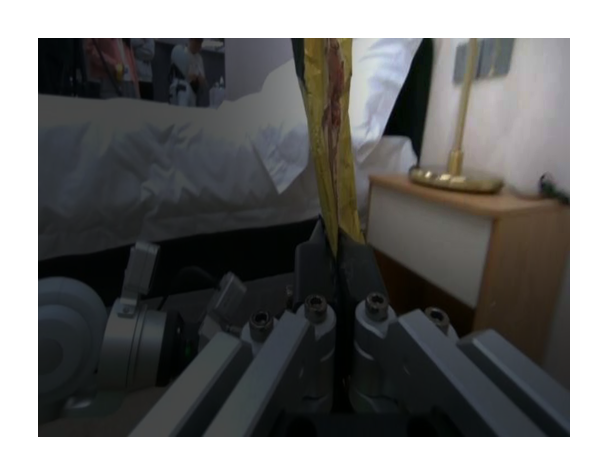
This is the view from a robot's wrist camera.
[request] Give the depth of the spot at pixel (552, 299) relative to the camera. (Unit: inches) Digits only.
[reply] 26.8
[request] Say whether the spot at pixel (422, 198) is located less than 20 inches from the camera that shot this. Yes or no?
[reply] No.
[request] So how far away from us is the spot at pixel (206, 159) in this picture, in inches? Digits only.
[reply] 25.8
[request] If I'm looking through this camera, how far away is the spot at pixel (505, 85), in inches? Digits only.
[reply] 30.9
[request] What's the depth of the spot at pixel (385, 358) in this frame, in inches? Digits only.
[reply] 3.3
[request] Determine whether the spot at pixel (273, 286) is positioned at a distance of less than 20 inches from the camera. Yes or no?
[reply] No.
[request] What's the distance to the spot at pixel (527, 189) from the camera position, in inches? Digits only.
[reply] 29.5
